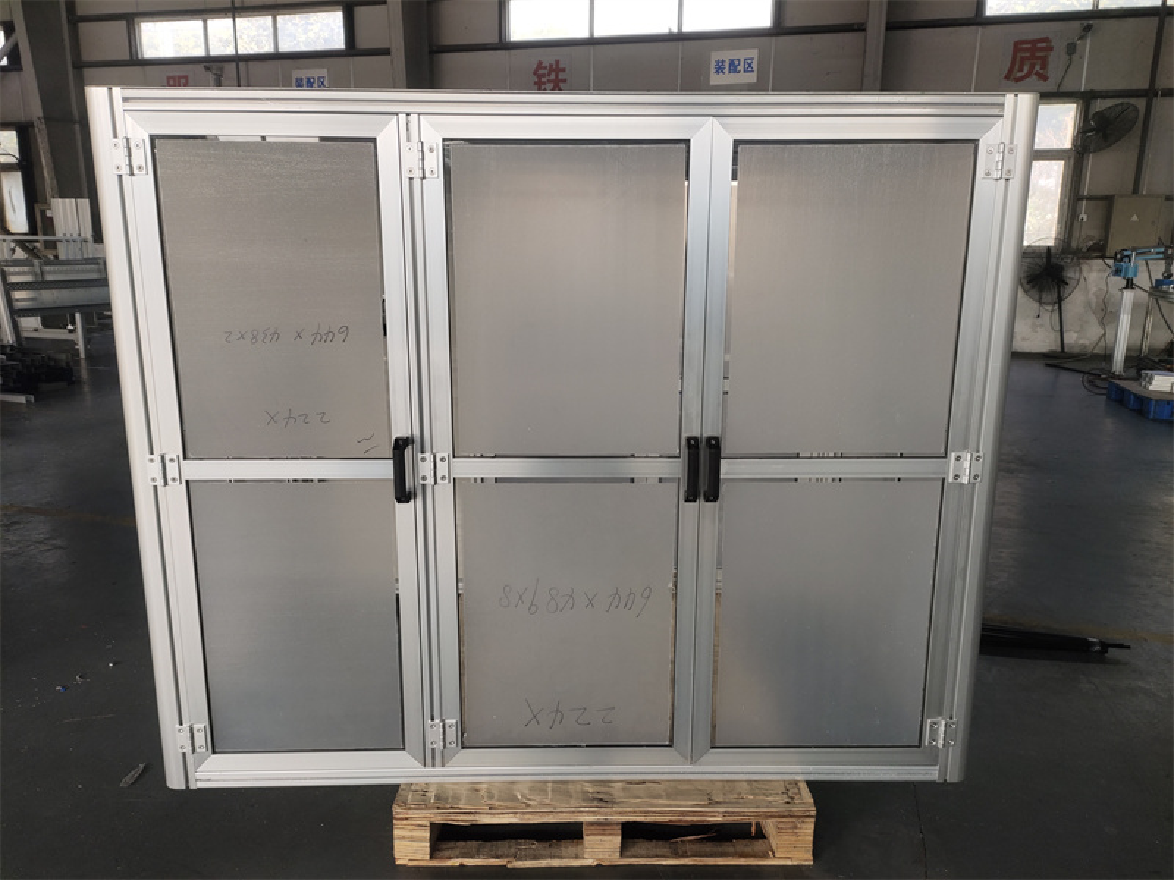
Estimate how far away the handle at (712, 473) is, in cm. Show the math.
Endpoints: (713, 435), (711, 502)
True size: about 14.5 cm
Size in pixels = sqrt((713 - 711)^2 + (502 - 435)^2) = 67 px
Focal length: about 780 px
Depth = focal length * true size / size in pixels = 780 * 14.5 / 67 = 168.8 cm
